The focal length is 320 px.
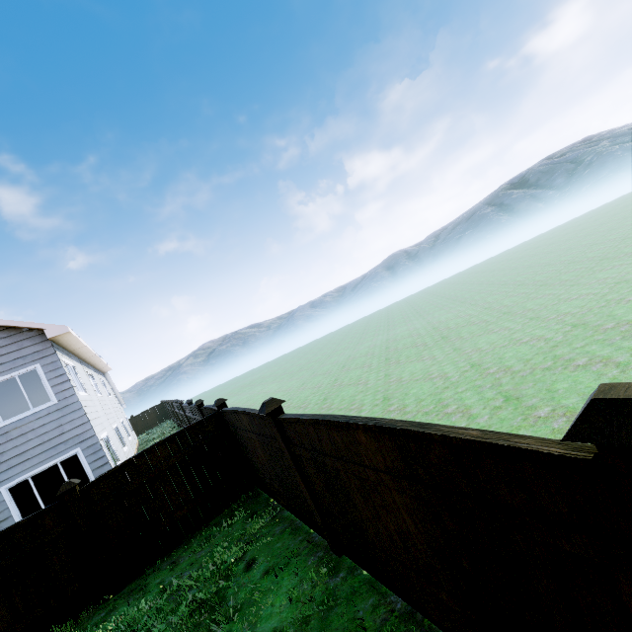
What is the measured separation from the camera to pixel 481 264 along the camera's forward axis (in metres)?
41.5

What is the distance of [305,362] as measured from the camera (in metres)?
28.0

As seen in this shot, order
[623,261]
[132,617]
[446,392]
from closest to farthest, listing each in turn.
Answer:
[132,617]
[446,392]
[623,261]

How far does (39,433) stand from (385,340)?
52.4 feet

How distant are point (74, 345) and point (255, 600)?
12.3 m

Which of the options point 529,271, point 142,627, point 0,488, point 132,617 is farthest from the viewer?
point 529,271

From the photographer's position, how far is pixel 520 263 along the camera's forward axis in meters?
25.0

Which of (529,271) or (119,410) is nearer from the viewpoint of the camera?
(529,271)

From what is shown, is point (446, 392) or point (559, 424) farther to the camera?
point (446, 392)

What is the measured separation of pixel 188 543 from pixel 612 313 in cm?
1076

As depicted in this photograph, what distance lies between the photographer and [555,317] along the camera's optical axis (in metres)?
9.24

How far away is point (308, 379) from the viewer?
18.3 metres

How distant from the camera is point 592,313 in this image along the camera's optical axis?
8062 millimetres

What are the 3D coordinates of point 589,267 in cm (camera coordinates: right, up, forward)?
(1192, 213, 1380)

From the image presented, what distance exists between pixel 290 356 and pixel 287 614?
126 ft

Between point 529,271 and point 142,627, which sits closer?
point 142,627

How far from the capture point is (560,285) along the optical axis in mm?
12977

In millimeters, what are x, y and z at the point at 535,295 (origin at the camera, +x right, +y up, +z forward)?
(9251, 852, 13305)

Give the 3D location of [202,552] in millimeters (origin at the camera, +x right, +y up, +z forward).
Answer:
(-2085, -4362, 5828)

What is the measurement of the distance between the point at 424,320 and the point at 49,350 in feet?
60.2

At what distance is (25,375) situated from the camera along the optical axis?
32.8 feet

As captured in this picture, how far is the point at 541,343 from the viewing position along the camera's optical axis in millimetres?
7758

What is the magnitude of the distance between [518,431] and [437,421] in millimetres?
1678
